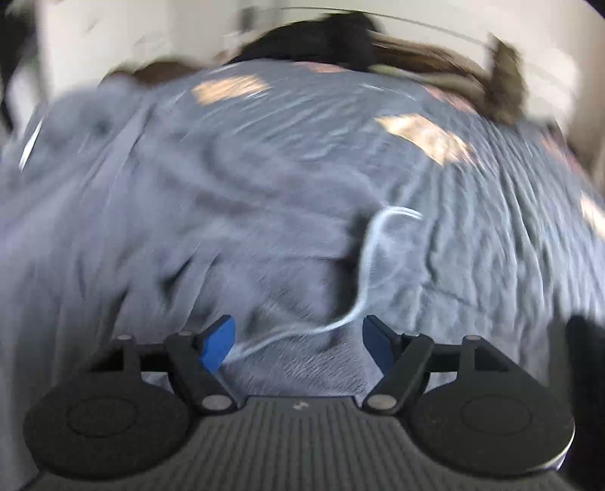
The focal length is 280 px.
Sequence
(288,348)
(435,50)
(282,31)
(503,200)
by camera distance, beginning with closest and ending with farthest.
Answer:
1. (288,348)
2. (503,200)
3. (435,50)
4. (282,31)

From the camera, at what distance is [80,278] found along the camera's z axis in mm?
181

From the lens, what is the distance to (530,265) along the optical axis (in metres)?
0.274

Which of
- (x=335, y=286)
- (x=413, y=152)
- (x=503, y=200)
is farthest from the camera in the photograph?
(x=413, y=152)

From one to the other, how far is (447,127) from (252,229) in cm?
64.2

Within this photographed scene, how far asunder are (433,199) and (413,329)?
0.704ft

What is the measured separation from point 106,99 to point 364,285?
1.863ft

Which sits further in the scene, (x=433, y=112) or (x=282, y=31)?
(x=282, y=31)

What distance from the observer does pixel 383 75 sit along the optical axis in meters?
0.879

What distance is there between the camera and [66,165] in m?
0.285

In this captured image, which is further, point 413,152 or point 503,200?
point 413,152

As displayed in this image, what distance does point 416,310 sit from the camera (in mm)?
225

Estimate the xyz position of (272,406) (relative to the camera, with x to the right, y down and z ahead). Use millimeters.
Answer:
(-6, 33, 55)

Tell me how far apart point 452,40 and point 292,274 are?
149.2 cm

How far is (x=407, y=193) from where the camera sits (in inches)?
13.78

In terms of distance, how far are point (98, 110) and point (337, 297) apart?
54.7cm

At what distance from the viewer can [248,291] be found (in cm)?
19.1

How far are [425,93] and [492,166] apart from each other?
487mm

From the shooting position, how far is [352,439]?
0.044 metres

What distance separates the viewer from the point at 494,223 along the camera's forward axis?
0.330 meters

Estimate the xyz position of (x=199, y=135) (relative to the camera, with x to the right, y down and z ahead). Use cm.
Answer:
(-13.9, -16.4, 34.7)

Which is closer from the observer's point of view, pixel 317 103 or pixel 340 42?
pixel 317 103

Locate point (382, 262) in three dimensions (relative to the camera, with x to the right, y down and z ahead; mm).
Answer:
(75, 7, 247)
